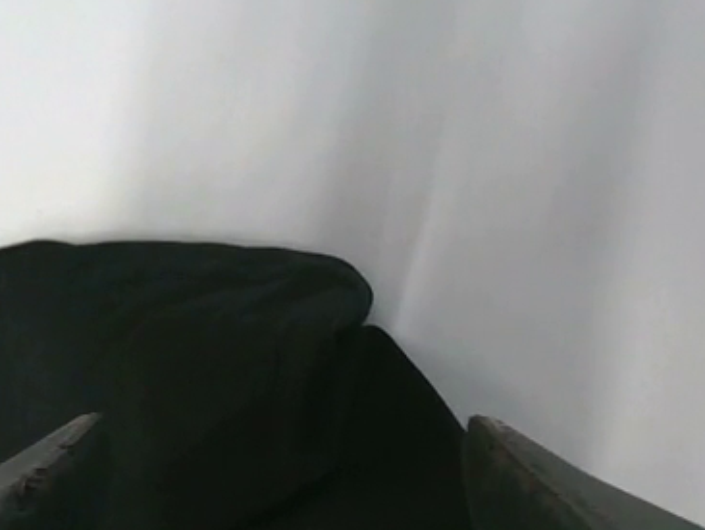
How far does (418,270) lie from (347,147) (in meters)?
0.04

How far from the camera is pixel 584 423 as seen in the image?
0.631 ft

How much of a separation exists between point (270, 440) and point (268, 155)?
0.08m

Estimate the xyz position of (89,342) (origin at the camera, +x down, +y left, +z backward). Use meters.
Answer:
(0.021, 0.075, -0.210)

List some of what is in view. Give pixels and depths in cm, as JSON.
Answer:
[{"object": "black cloth", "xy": [149, 378], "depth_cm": 20.2}]

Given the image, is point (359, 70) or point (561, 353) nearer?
point (561, 353)

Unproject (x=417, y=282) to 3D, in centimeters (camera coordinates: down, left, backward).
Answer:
(0.4, -1.7, -20.5)

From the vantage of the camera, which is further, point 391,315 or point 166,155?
point 166,155

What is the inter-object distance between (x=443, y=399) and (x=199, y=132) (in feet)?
0.35

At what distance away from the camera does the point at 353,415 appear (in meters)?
0.19

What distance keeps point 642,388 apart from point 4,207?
19.3 cm

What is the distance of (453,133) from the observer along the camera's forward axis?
0.696ft

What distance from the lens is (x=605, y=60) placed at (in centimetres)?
20.8

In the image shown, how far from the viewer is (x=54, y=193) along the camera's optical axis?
233 mm

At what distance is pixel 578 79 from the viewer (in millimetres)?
208

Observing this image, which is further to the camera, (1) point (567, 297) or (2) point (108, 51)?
(2) point (108, 51)

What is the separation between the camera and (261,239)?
21.7cm

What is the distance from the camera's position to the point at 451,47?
0.22 metres
